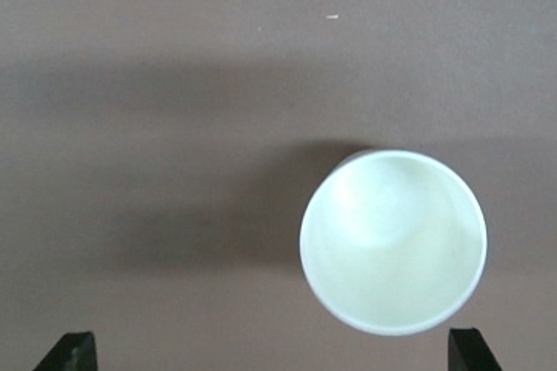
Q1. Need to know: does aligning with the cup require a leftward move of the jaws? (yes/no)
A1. no

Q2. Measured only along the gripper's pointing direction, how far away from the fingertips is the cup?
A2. 15.1 cm along the approach axis.

